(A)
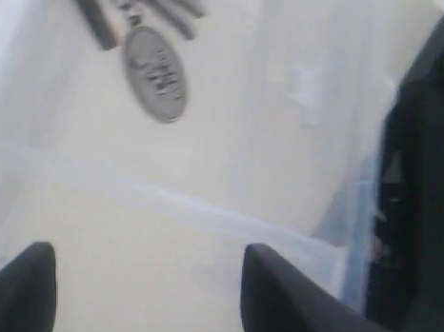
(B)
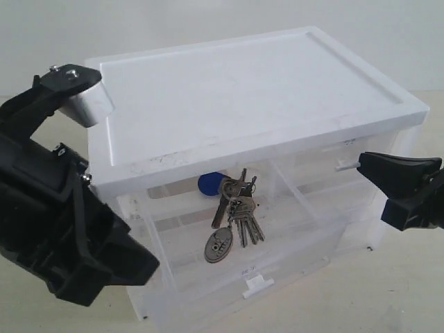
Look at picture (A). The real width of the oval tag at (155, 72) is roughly 4.5 cm.
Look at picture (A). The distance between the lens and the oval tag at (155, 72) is 35.1 cm.
